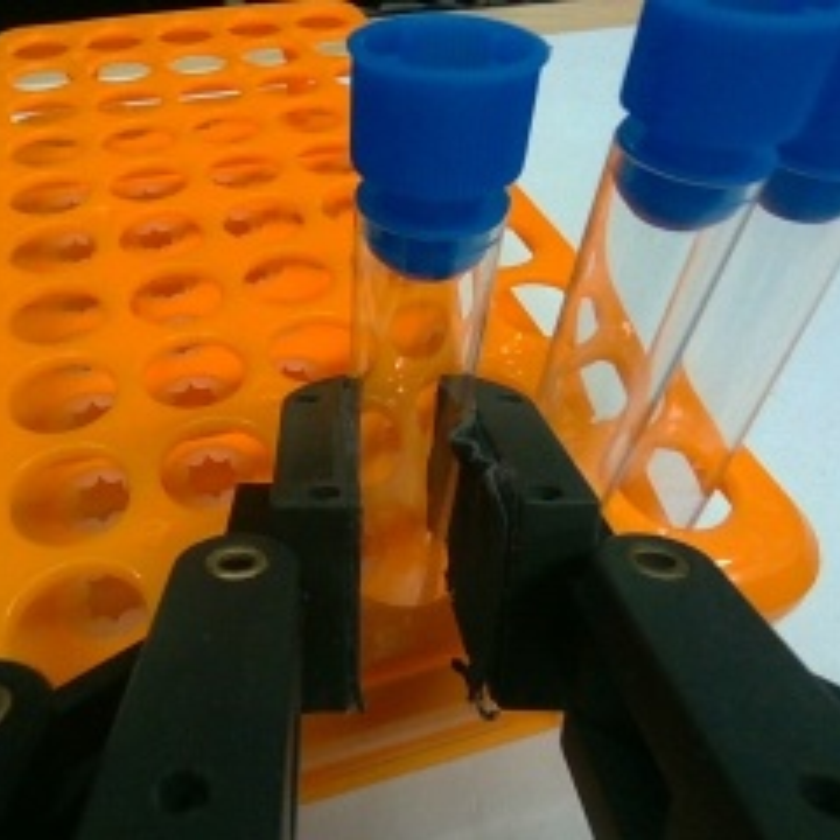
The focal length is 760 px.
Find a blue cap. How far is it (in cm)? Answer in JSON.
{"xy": [456, 89], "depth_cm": 5.6}
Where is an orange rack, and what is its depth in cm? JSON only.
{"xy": [162, 218], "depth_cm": 17.0}
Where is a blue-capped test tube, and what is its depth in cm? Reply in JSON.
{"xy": [729, 61], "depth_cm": 5.4}
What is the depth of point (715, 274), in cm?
7.9
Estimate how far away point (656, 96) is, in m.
0.064
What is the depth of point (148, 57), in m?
0.233
